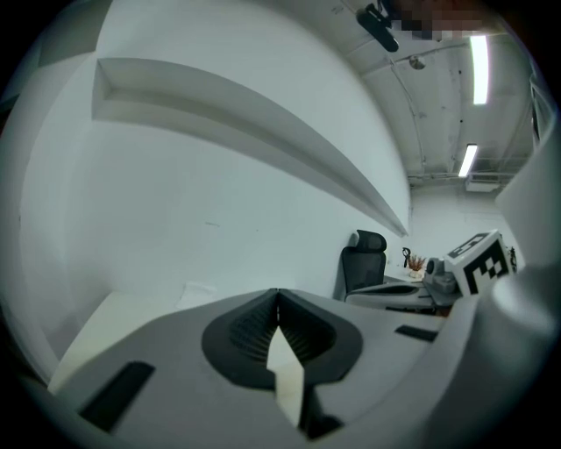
Input: I want to know how far the point at column 252, row 229 is from the camera. (Unit: cm) Just the number.
Output: 50.5
Input: does the point at column 316, row 158 sit further than 30cm away from the lens
Output: Yes.
Input: how far the point at column 284, row 180 from the point at column 252, row 229
(Unit: cm) Just the number.
Output: 25.9
Input: From this vantage point, how far off is the point at column 340, row 153 (cm)? Just the number.
Output: 56.7
Input: Depth to the point at column 202, row 285, please. (Unit: cm) Just the number.
Output: 40.4
